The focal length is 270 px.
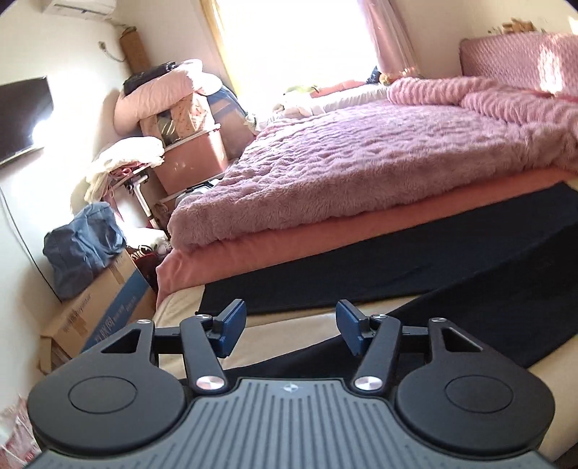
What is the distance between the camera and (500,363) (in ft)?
0.18

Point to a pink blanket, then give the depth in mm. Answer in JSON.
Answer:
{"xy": [361, 169], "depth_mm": 563}

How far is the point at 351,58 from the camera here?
6.888 ft

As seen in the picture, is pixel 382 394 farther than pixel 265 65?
No

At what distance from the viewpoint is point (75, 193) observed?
1.14 m

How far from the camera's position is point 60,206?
3.335ft

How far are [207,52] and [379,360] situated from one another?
2546 mm

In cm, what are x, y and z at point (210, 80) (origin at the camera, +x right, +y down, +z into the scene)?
(-60.1, -122.1, 172.9)

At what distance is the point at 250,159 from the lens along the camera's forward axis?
1.44 metres

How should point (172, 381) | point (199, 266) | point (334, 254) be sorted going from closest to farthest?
point (172, 381)
point (334, 254)
point (199, 266)

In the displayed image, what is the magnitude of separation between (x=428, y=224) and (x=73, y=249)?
1246mm

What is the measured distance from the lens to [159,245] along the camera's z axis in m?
1.44

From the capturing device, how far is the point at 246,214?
0.59m

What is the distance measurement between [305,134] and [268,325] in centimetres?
128.1

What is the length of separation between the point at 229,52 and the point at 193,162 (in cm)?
107.4

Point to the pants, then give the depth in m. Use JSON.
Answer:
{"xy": [451, 267], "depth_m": 0.373}

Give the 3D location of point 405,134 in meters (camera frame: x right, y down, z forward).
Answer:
(0.415, -0.379, 0.844)

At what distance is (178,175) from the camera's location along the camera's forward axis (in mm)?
1854

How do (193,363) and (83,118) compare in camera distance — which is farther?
(83,118)
